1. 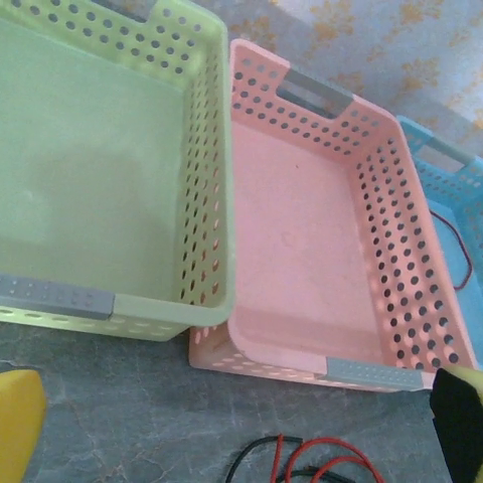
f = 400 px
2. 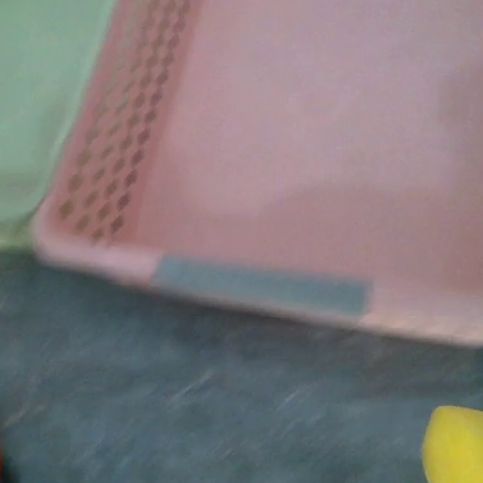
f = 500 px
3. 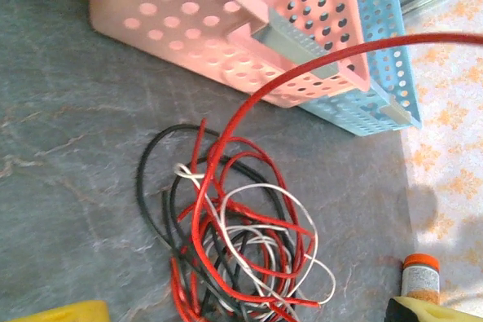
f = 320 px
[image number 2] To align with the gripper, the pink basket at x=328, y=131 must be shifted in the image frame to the left.
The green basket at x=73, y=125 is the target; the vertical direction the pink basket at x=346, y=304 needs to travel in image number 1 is up.
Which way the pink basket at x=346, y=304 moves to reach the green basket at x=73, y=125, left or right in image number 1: left.
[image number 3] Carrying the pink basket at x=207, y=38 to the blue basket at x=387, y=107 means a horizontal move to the right in the frame.
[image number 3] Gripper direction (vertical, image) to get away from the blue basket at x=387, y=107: down.
